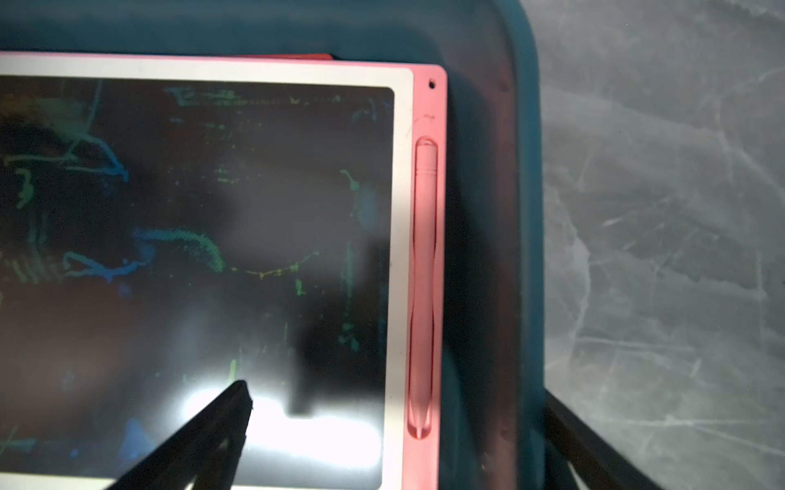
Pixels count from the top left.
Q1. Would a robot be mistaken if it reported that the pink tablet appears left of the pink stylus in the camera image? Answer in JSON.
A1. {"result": "no"}

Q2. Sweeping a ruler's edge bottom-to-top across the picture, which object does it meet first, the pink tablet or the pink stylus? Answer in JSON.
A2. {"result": "the pink stylus"}

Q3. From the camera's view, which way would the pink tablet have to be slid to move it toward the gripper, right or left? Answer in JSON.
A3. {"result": "right"}

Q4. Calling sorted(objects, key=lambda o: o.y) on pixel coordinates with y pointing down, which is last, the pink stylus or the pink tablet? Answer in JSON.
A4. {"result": "the pink stylus"}

